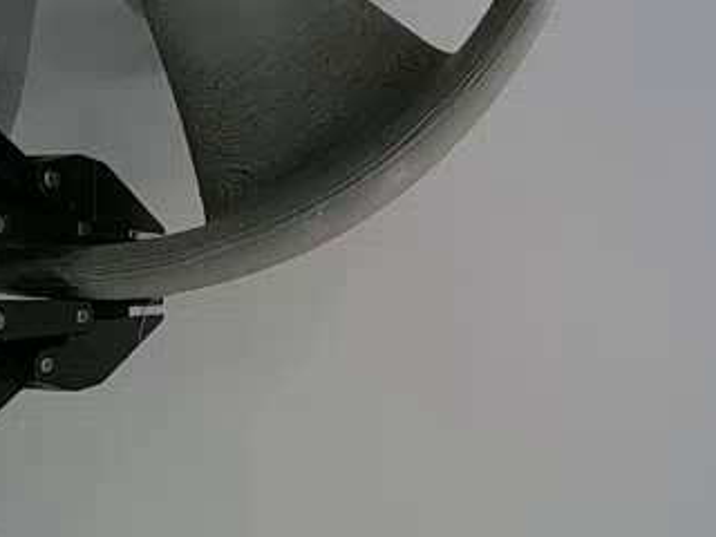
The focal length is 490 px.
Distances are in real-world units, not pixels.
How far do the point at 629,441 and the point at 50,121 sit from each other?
358 millimetres

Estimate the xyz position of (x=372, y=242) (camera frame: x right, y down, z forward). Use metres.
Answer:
(0.008, -0.014, 0.259)

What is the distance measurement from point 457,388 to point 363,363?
52mm

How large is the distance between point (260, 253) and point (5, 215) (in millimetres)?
55

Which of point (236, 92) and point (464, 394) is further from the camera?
point (464, 394)

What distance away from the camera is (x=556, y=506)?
255 mm

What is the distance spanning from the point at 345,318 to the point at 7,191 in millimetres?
172

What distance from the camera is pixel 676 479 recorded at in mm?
255

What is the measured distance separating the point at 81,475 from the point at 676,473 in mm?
320

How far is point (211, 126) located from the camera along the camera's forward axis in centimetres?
13.3

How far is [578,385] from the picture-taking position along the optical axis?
0.256m

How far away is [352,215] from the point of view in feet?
0.377

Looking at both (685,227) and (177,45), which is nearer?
(177,45)

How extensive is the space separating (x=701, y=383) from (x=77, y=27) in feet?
1.281

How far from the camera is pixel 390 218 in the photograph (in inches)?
10.21

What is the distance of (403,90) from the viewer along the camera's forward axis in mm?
133

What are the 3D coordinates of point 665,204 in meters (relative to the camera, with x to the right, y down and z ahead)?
(0.166, -0.034, 0.258)

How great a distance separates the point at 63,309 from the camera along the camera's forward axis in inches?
4.36

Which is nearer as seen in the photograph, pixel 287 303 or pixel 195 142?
pixel 195 142

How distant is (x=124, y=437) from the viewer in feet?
0.845

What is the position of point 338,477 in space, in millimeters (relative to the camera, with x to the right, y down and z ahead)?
(-10, 112, 256)
